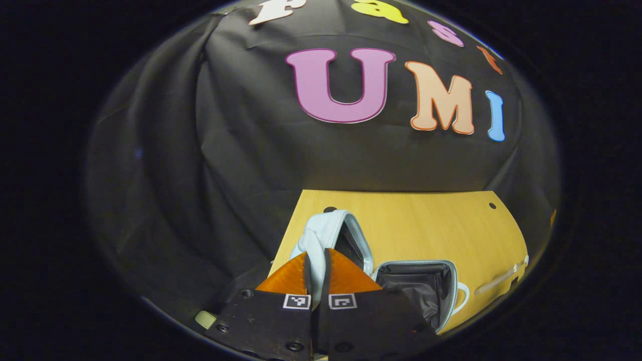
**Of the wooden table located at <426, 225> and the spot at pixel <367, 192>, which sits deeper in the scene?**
spot at pixel <367, 192>

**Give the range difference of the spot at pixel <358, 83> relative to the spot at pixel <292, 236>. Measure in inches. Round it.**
-4

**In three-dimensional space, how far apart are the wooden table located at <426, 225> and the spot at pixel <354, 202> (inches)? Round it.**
12

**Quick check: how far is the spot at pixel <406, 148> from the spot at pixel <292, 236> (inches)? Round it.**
21

